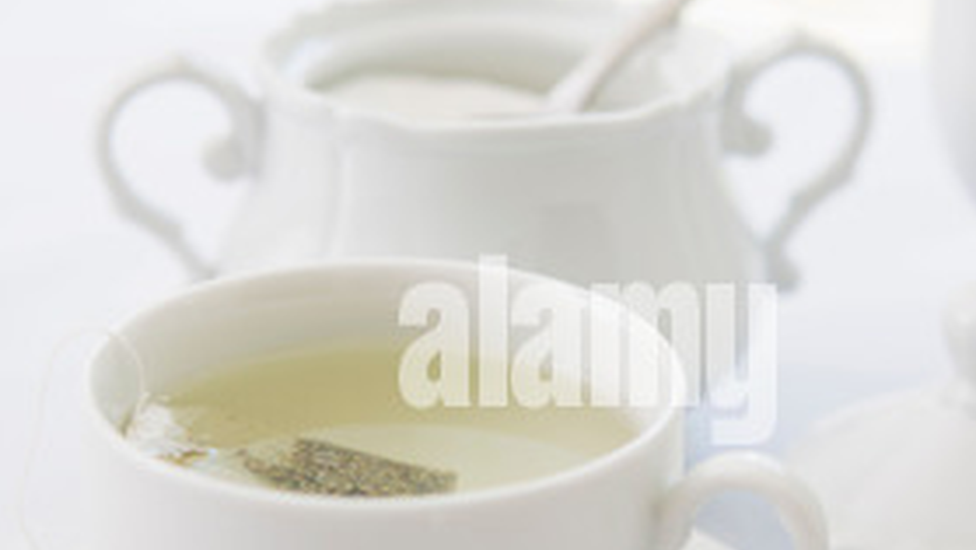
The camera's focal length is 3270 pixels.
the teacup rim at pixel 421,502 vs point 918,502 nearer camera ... The teacup rim at pixel 421,502.
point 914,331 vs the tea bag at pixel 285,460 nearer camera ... The tea bag at pixel 285,460.
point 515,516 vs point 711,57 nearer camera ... Point 515,516.
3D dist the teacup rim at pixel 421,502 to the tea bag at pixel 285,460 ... 2.1 inches.
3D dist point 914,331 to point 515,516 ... 9.8 inches.
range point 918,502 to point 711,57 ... 4.7 inches.
